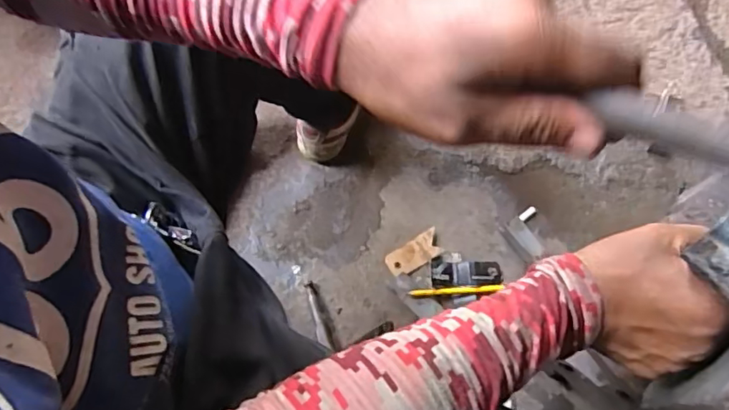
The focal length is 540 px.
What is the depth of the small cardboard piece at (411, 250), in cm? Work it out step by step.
Endpoints: (385, 264), (435, 231)
Physical size: about 9.4 cm
Size in pixels = sqrt((435 - 385)^2 + (264 - 231)^2) = 60 px
Depth = focal length * physical size / size in pixels = 540 * 9.4 / 60 = 84.6 cm
